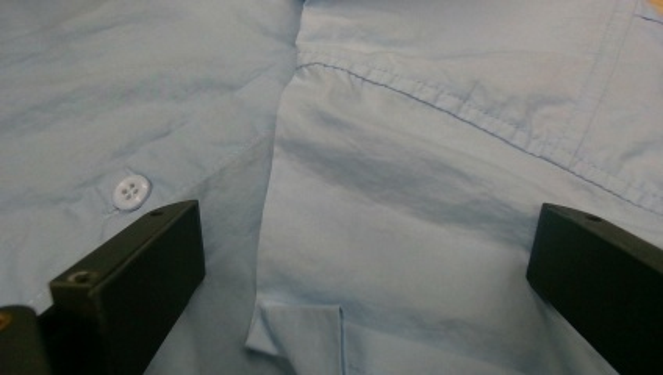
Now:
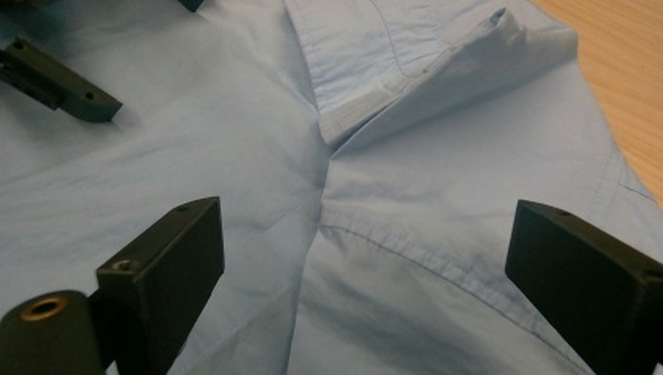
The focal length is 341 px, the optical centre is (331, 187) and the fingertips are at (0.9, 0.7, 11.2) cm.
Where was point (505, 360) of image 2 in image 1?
[512, 181]
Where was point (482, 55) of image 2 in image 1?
out of view
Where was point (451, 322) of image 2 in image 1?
[448, 149]
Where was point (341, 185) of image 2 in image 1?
[318, 27]
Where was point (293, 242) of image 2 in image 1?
[268, 97]
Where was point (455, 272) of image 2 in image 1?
[451, 101]
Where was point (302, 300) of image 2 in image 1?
[278, 142]
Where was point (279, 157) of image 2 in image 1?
[252, 26]
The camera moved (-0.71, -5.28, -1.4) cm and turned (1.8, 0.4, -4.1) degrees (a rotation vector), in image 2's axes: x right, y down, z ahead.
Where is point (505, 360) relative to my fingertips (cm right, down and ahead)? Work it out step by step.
Match in image 1: (512, 181)
Lens distortion: small
Corrected for the turn = (512, 181) rotated by (-1.8, -0.4, 4.1) degrees = (509, 205)
Parallax in y = 205 - 360 = -155 px
Pixels from centre = 205 - 187 = 18 px
Depth = (focal length * move down - pixels from centre * move ahead) / parallax = (341 * (-5.28) - 18 * (-1.4)) / (-155) = (-1800.48 - (-25.2)) / (-155) = -1775.28 / (-155) = 11.5 cm
Right of the camera = (x - centre x) * depth / focal length = (505 - 331) * 11.5 / 341 = 5.9 cm
Down from the camera = (y - centre y) * depth / focal length = (360 - 187) * 11.5 / 341 = 5.8 cm
Offset = (right, down, depth) - fingertips = (5.9, 5.8, 11.5) - (0.9, 0.7, 11.2) = (5.0, 5.1, 0.3) cm
Between the fingers? no
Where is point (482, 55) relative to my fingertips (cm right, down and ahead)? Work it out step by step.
Match in image 1: out of view, so can't triangulate
Estimated depth ≈ 13.4 cm
Right of the camera = (x - centre x) * depth / focal length = (482 - 331) * 13.4 / 341 = 5.9 cm
Down from the camera = (y - centre y) * depth / focal length = (55 - 187) * 13.4 / 341 = -5.2 cm
Offset = (right, down, depth) - fingertips = (5.9, -5.2, 13.4) - (0.9, 0.7, 11.2) = (5.0, -5.9, 2.2) cm
Between the fingers? no
